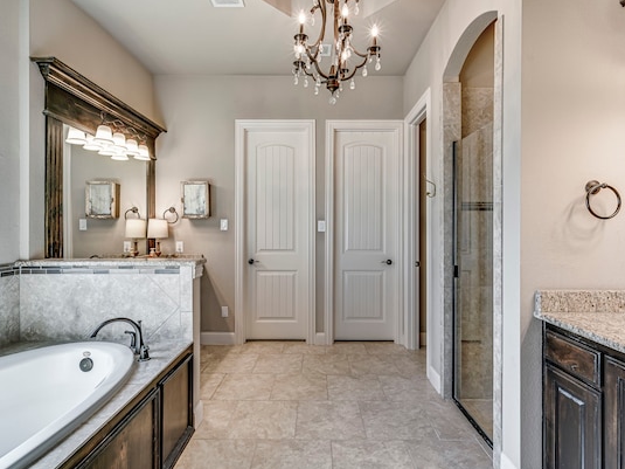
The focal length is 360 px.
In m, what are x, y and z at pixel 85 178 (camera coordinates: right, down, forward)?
(-1.71, -0.42, 2.76)

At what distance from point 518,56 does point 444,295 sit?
1.60 m

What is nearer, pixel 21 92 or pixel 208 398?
pixel 21 92

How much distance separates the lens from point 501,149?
1801mm

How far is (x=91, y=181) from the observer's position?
9.29 feet

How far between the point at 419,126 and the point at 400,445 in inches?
114

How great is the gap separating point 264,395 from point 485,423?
1.51 m

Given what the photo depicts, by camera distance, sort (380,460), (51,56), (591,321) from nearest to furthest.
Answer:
(591,321)
(380,460)
(51,56)

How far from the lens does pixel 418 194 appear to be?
12.1 feet

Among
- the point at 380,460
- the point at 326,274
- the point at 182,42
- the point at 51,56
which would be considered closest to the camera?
the point at 380,460

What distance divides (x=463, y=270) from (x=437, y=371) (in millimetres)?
844

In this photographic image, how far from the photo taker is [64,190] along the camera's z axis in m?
2.54

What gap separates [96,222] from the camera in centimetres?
291

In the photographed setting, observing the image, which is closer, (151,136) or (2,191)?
(2,191)

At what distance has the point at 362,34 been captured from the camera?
3.02 metres

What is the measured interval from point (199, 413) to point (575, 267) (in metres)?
2.30

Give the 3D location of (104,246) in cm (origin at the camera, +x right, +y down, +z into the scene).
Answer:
(-171, 9, 303)

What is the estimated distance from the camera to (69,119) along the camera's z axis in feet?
8.39

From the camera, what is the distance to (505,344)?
5.88ft

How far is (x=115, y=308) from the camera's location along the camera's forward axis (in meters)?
2.28

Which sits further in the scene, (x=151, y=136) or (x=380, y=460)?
(x=151, y=136)

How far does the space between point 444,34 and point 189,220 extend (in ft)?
9.49

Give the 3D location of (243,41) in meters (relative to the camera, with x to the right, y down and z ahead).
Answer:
(-0.60, -1.69, 3.17)
